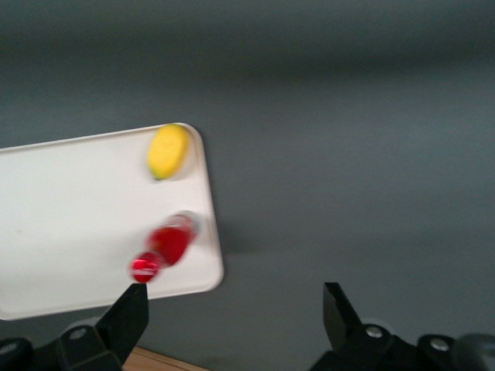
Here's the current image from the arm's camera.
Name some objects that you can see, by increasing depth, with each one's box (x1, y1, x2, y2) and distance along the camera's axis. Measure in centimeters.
1. red bottle: [130, 211, 199, 283]; 32.7 cm
2. yellow mango: [147, 124, 189, 180]; 41.3 cm
3. white tray: [0, 124, 224, 319]; 45.7 cm

